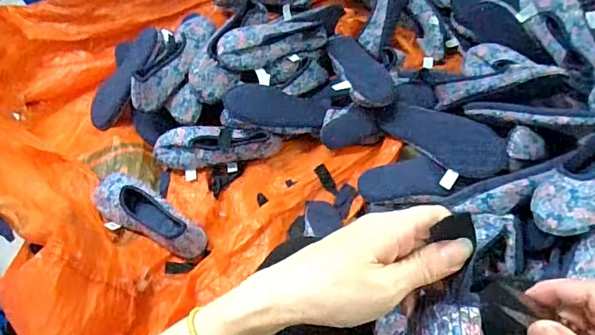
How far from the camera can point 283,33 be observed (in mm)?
1012

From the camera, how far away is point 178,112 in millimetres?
987

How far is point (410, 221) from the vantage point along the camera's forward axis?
276mm

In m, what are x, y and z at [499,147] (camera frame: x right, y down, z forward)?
(0.341, -0.034, 0.780)

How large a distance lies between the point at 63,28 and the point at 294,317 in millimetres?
1141

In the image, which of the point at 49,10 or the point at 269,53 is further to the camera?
the point at 49,10

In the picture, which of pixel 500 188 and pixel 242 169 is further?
pixel 242 169

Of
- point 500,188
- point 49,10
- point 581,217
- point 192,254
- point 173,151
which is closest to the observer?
point 581,217

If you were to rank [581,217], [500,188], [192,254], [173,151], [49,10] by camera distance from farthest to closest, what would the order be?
1. [49,10]
2. [173,151]
3. [192,254]
4. [500,188]
5. [581,217]

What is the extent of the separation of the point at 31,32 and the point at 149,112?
1.304ft

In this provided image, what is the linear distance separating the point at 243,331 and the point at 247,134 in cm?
73.3

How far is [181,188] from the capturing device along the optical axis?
0.964 m

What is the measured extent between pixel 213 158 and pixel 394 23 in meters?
0.560

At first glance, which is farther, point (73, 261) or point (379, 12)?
point (379, 12)

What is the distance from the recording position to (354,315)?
25.9 cm

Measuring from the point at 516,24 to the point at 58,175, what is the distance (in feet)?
3.268

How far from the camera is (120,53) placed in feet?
3.674

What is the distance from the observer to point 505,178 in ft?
2.498

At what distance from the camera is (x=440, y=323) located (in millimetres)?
280

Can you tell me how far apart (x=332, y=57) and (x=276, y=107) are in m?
0.174

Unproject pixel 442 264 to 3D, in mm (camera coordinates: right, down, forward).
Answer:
(86, 58, 274)

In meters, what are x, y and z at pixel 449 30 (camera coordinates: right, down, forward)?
(0.367, -0.331, 1.117)

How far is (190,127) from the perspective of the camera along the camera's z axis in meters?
0.966
